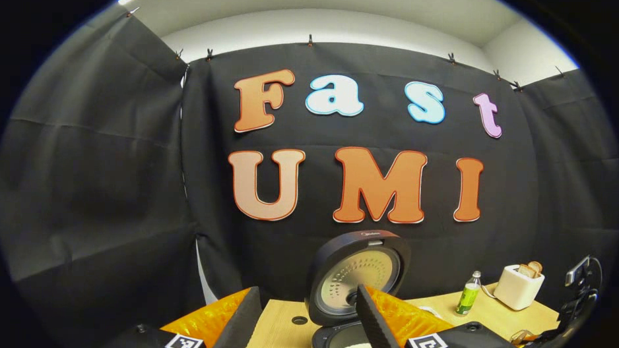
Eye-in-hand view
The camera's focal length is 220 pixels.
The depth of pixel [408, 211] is 75.8 centimetres.
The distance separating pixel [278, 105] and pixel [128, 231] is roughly 80.0 centimetres.
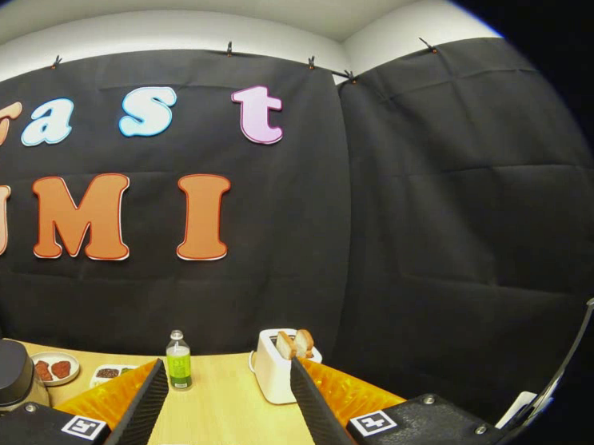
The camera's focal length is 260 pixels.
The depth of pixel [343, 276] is 99.7 centimetres.
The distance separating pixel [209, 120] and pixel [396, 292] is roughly 91.6 centimetres.
